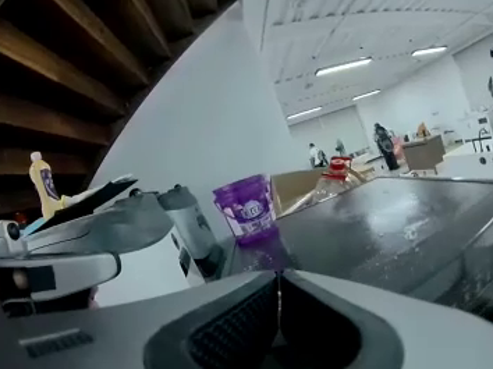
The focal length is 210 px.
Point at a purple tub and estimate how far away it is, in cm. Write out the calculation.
Position in the image: (245, 205)
Edge pixels: (226, 218), (272, 202)
Size in the image = √((272 - 226)² + (218 - 202)²) = 49 px
Actual size ≈ 13.5 cm
Distance = focal length × actual size / size in the image = 210 × 13.5 / 49 = 57.9 cm
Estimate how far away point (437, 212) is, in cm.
33.3
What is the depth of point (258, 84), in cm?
167.6
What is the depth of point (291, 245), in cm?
46.1
